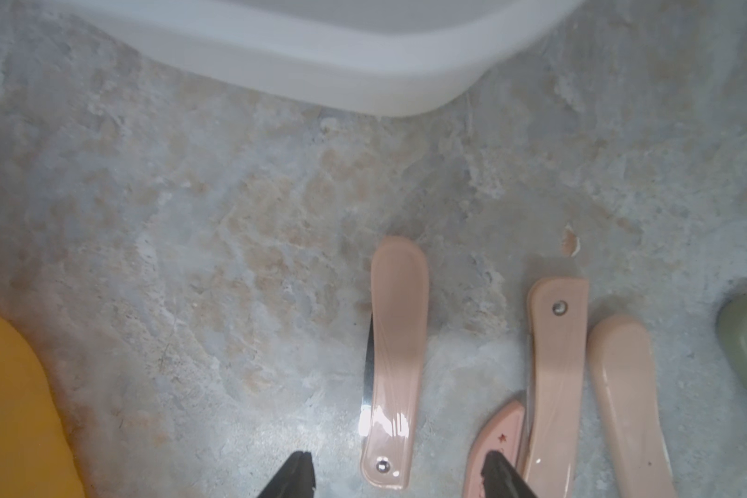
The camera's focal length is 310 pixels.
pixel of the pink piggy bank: pink piggy bank not found
